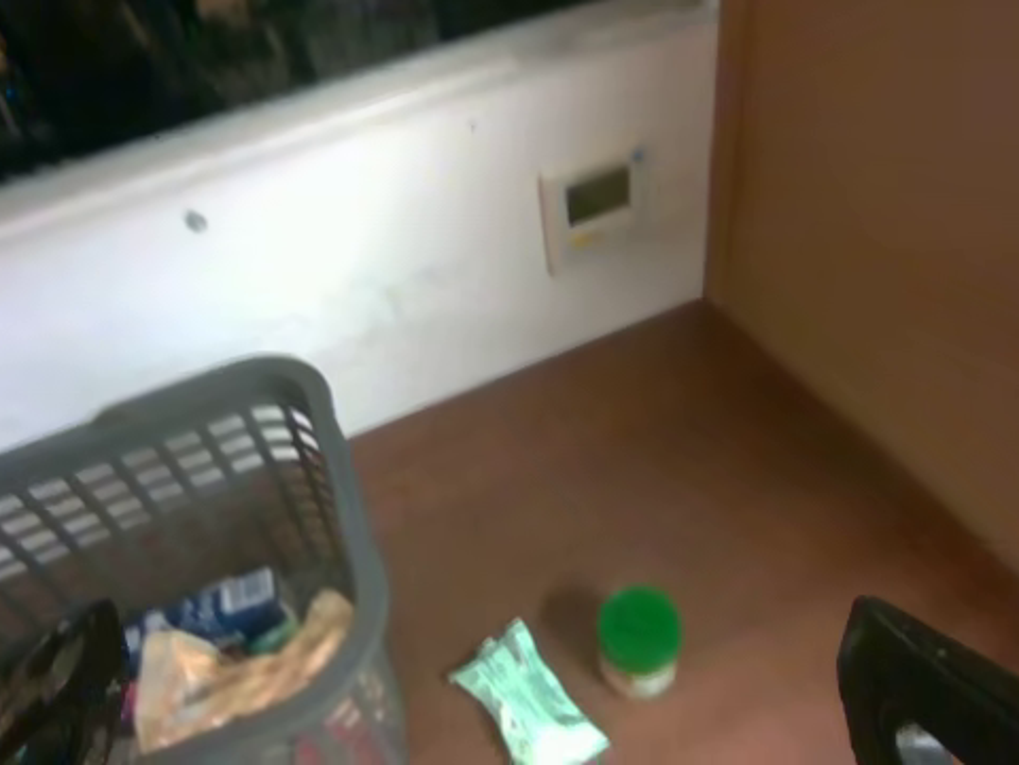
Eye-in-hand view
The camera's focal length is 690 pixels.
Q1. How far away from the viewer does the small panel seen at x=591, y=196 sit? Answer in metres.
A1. 0.768 metres

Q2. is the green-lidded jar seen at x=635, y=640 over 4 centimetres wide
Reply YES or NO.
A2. YES

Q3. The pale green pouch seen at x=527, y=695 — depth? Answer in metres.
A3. 0.582 metres

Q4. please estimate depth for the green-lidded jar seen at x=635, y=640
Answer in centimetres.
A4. 54.7 centimetres

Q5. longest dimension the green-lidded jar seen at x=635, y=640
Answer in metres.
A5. 0.095 metres

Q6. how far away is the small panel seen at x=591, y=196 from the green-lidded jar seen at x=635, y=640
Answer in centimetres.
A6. 46.8 centimetres

